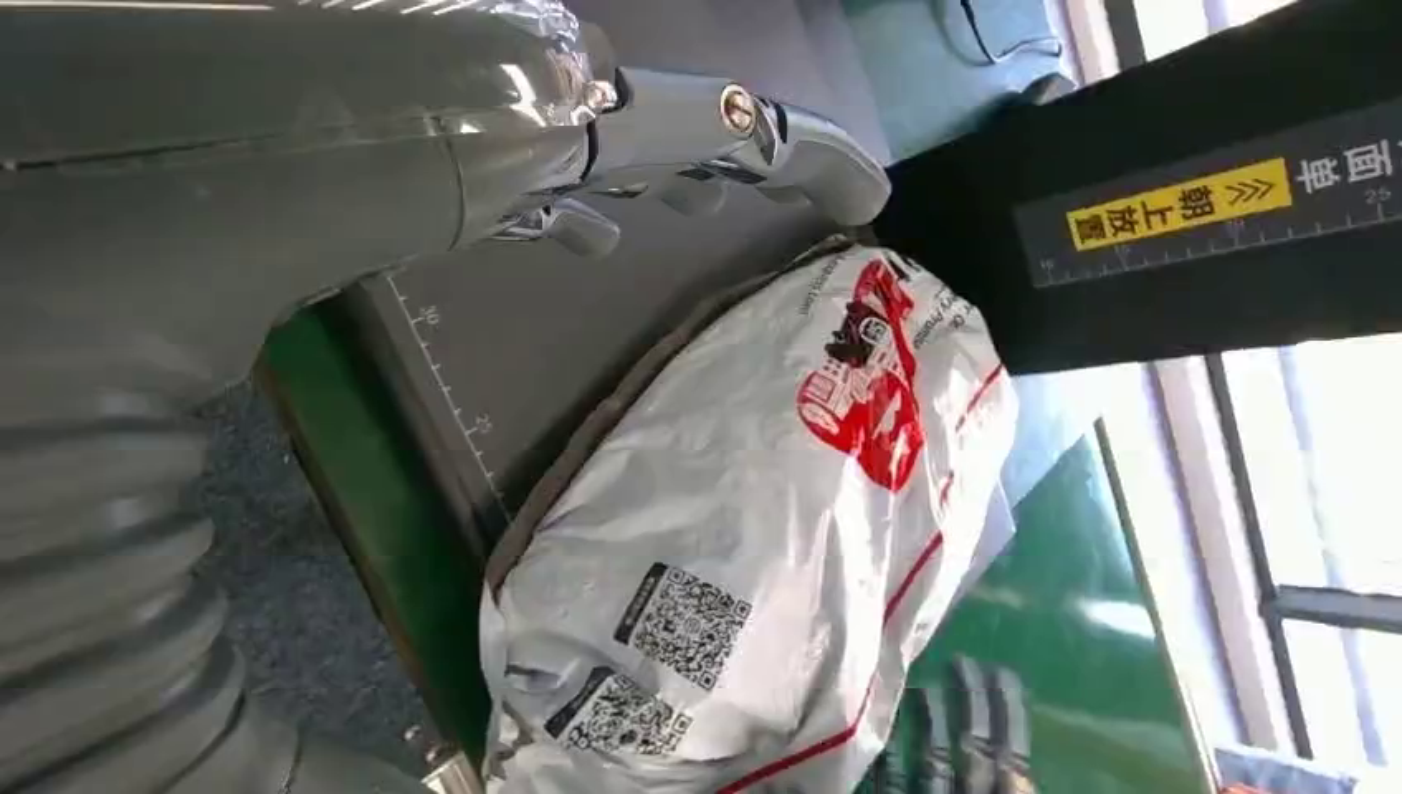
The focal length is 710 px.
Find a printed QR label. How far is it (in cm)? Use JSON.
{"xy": [683, 619], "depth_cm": 25.2}
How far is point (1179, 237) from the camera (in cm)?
33.3
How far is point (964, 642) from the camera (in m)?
0.549
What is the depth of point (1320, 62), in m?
0.279
